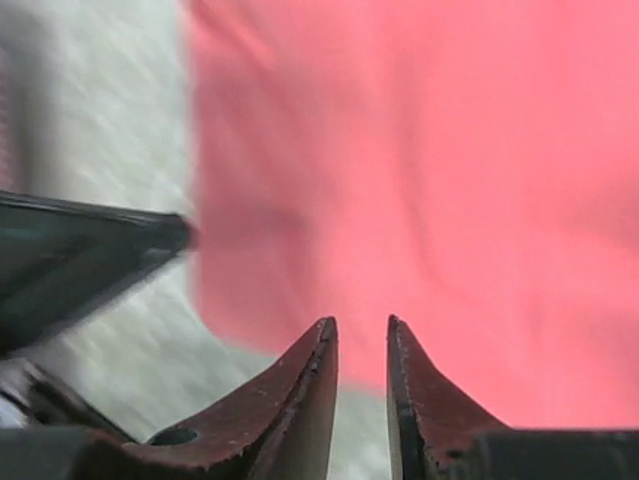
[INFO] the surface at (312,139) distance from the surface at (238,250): 8.9 cm
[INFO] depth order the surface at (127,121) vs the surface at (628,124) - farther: The surface at (127,121)
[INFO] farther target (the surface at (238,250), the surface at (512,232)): The surface at (238,250)
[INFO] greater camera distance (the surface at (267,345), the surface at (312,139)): The surface at (267,345)
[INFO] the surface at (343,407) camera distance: 31.2 cm
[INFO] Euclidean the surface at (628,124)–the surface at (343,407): 20.2 cm
